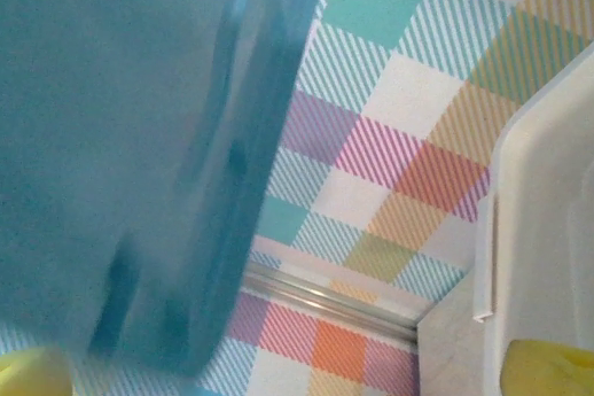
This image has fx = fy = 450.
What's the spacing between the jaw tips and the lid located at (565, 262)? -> 29.1 centimetres.
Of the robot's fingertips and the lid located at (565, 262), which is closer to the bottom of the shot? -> The robot's fingertips.
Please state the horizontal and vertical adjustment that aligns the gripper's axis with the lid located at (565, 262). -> Right 19.6 centimetres; down 10.4 centimetres.
